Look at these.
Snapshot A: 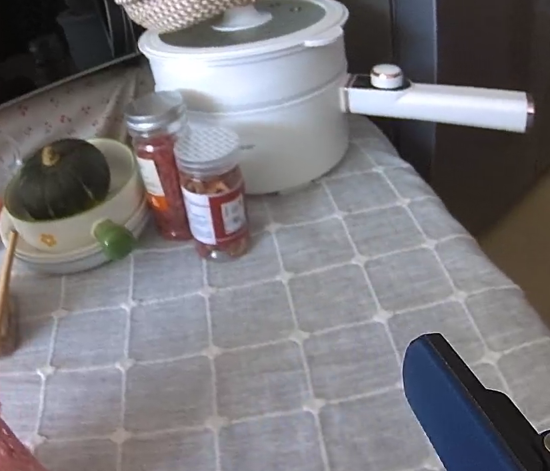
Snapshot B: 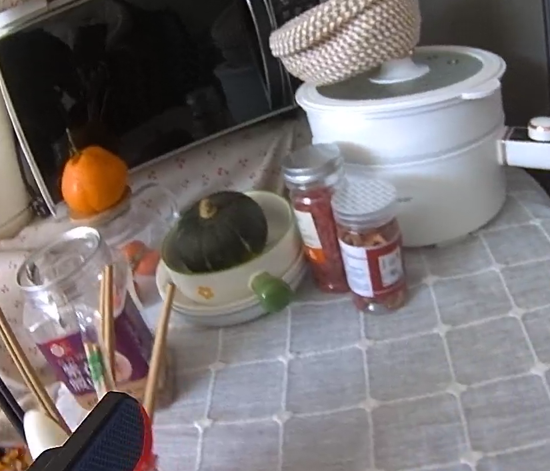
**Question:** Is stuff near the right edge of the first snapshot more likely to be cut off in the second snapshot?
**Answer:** yes

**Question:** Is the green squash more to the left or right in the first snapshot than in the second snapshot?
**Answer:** left

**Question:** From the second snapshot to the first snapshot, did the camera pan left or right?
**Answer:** right

